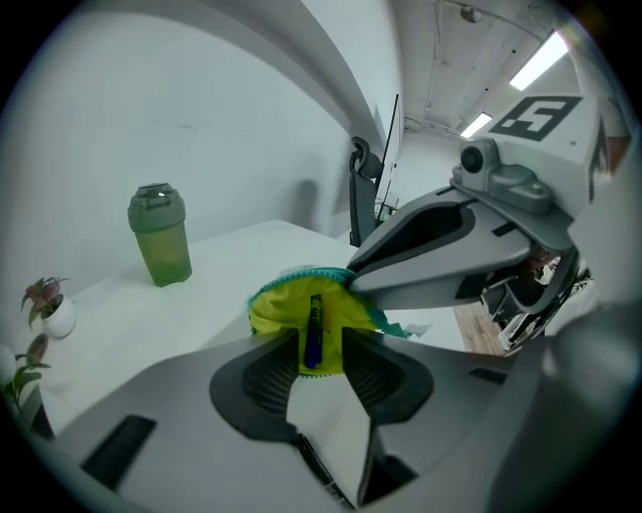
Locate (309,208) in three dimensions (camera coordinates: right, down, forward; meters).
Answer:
(-0.068, -0.283, 0.909)

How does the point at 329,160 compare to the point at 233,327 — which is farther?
the point at 329,160

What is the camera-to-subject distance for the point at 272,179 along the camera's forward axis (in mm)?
565

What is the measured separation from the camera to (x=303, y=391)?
0.388 ft

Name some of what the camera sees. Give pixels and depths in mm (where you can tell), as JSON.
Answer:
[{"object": "plain white wall", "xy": [150, 100]}, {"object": "dark blue pen", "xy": [313, 331]}, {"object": "pencil pouch", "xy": [273, 311], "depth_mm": 96}]

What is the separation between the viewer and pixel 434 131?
2823 mm

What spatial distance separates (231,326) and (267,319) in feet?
0.36

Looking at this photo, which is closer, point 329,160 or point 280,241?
point 280,241

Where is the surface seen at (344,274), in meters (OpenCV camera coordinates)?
(0.016, 0.013, 0.096)

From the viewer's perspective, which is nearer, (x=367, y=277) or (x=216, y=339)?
(x=367, y=277)

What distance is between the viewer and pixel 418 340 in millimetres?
188

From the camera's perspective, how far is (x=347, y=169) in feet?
3.88

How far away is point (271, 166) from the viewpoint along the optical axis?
0.53 metres

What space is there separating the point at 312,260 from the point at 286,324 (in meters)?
0.25

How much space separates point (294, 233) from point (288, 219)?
0.33m

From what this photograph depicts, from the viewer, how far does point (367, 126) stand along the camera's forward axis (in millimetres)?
1029

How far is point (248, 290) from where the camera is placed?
0.23 meters

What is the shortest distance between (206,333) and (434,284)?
0.22 metres
